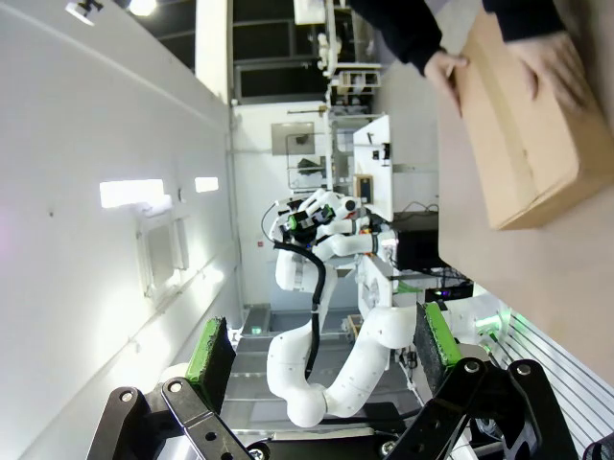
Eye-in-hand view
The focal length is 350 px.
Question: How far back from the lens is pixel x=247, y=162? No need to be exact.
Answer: approx. 216 inches

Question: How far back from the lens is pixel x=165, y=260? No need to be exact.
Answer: approx. 120 inches

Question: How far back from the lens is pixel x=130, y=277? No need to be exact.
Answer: approx. 96 inches

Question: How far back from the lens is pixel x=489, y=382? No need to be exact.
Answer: approx. 4 inches

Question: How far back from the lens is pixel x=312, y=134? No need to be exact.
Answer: approx. 214 inches

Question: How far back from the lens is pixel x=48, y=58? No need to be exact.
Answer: approx. 57 inches

